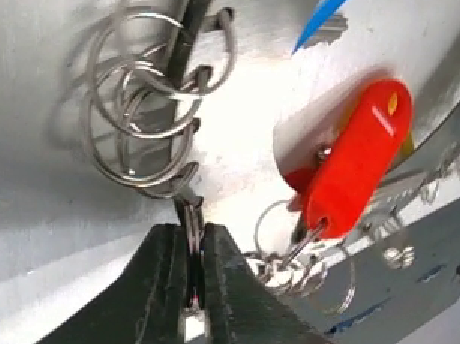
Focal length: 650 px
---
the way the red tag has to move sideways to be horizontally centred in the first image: left.
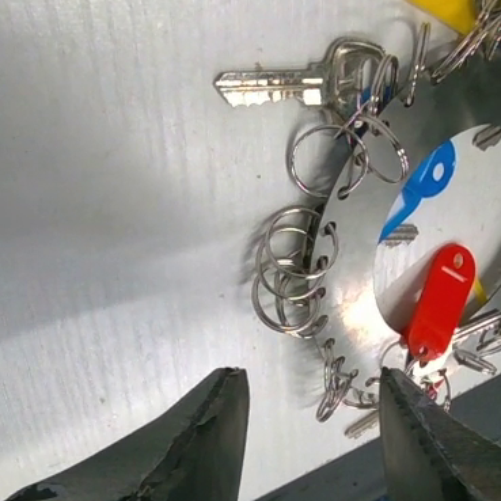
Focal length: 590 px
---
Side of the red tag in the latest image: right.
